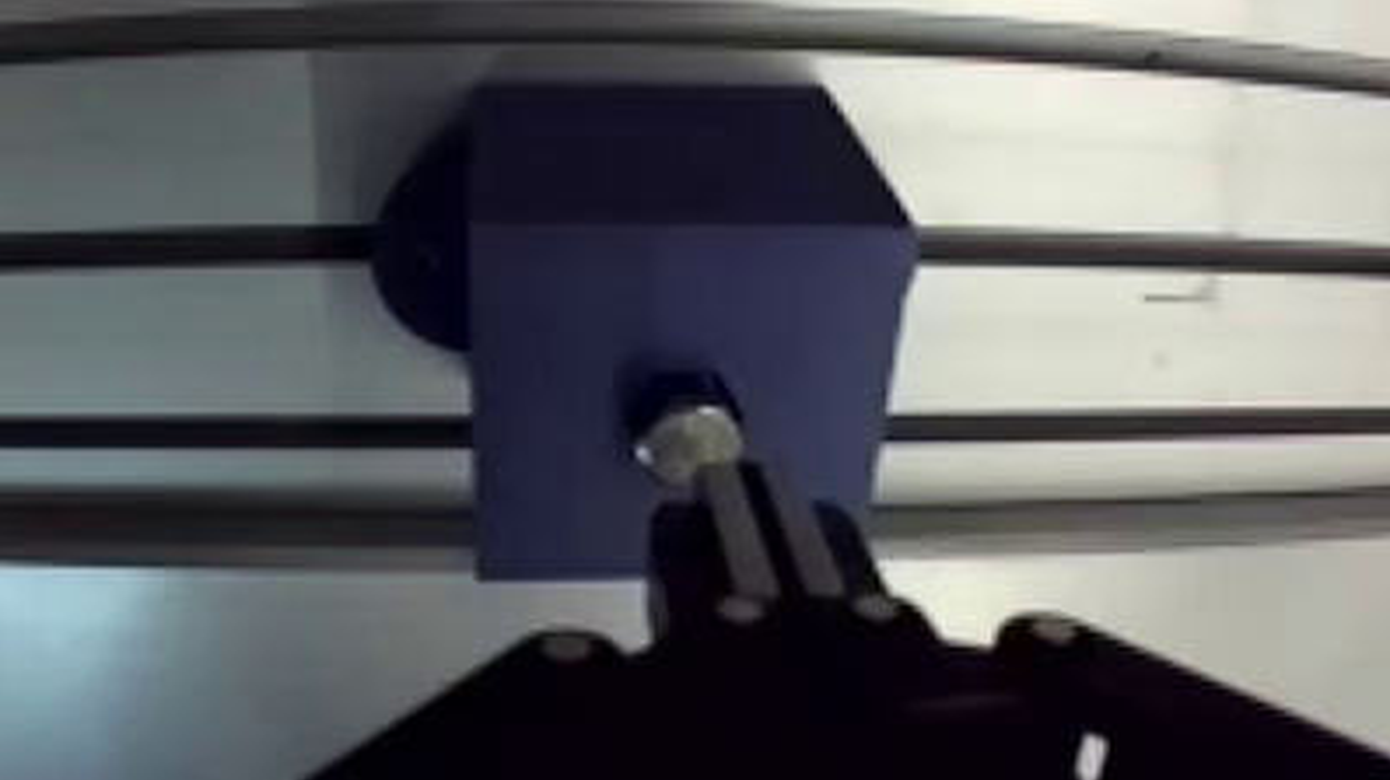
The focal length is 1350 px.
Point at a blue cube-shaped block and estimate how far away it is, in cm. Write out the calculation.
Pixel: (691, 239)
Edges: (473, 332), (897, 326)
Apparent size = sqrt((897 - 473)^2 + (332 - 326)^2) = 424 px
True size: about 7.3 cm
Depth = focal length * true size / apparent size = 1350 * 7.3 / 424 = 23.2 cm
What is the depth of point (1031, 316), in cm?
30.4
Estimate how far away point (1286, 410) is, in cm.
32.2
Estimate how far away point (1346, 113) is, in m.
0.274
